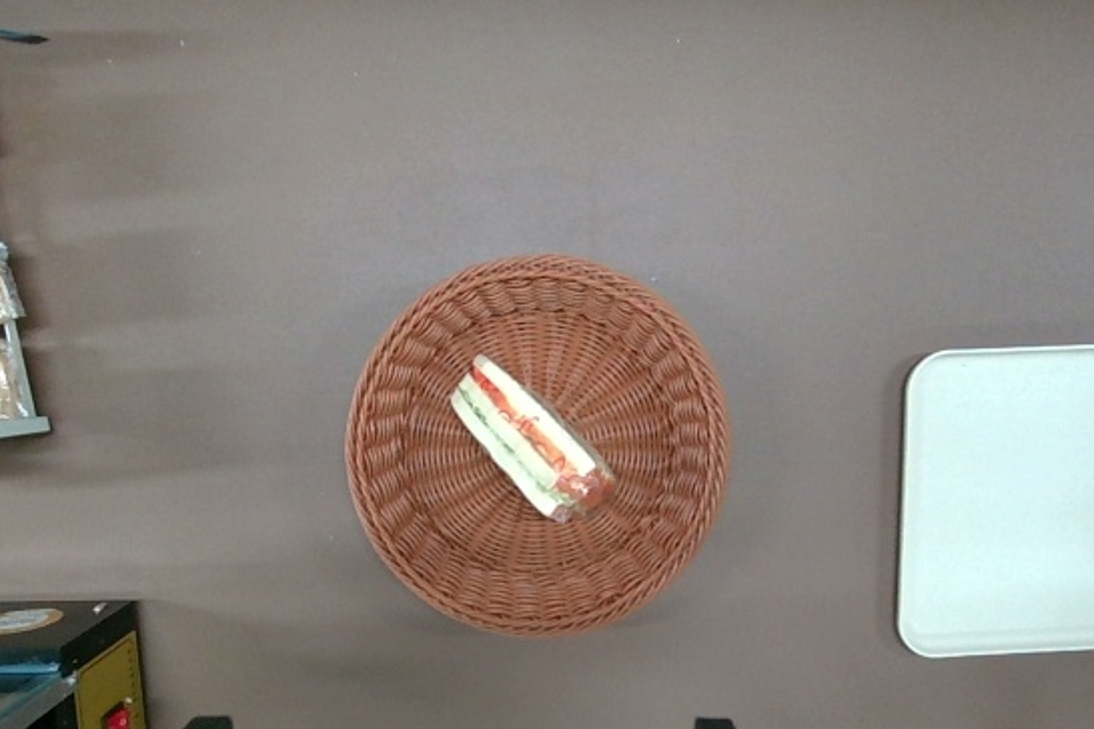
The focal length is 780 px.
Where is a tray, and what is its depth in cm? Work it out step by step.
Location: (1032, 475)
Opposite edges: (1030, 349), (1030, 651)
Size in the image = 651 - 349 = 302 px
Physical size ≈ 25.5 cm
Distance = focal length · physical size / size in the image = 780 · 25.5 / 302 = 65.9 cm
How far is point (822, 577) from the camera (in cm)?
64.8
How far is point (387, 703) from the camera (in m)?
0.653
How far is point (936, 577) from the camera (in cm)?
64.6
